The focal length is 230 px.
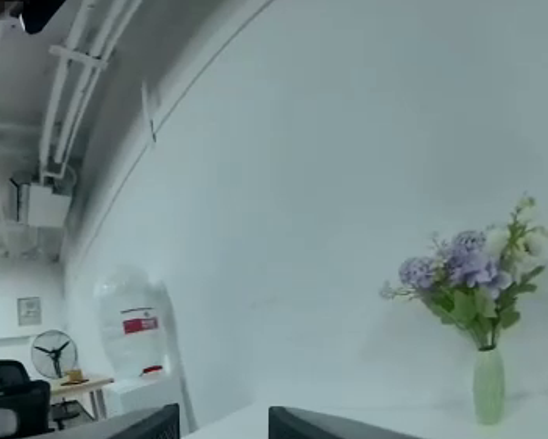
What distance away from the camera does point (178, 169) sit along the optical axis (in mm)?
1067

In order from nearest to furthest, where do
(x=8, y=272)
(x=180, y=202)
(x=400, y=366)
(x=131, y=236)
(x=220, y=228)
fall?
(x=400, y=366) → (x=220, y=228) → (x=180, y=202) → (x=131, y=236) → (x=8, y=272)

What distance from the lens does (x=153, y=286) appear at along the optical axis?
3.265 ft

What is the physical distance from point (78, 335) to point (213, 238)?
326.7cm

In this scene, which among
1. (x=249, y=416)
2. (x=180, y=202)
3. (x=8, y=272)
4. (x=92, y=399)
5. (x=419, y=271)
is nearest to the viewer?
(x=419, y=271)

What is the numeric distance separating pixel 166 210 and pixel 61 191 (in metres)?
2.383

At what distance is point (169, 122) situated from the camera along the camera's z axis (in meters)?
1.219

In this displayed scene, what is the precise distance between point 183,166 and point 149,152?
0.468 metres

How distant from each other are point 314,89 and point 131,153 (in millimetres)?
1376

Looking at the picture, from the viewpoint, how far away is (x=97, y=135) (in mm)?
2325

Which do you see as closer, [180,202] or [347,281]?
[347,281]

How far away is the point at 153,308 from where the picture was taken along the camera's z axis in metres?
0.912

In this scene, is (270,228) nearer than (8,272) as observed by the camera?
Yes

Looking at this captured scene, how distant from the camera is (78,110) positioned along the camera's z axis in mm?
1492

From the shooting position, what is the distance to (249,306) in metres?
0.680

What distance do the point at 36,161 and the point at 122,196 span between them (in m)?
1.919

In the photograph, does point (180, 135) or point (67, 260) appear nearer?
point (180, 135)

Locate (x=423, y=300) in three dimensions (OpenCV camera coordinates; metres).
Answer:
(0.254, 0.117, 0.359)

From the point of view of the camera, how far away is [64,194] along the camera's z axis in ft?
7.517

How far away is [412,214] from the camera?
48.9 cm

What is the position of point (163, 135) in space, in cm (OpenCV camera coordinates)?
(-58.2, -49.4, 123.9)

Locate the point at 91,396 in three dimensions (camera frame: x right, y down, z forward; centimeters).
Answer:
(-202.5, 188.5, 161.8)

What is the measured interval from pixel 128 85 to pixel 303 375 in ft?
8.728
